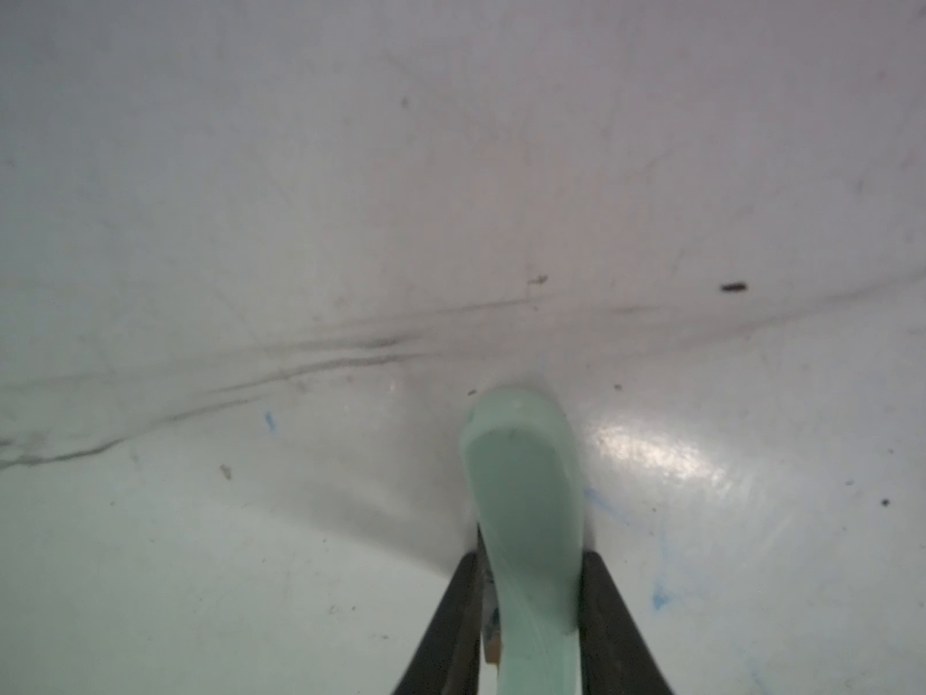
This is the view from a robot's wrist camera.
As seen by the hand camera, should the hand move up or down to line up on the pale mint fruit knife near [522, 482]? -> It's up.
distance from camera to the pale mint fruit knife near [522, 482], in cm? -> Depth: 7.8 cm.
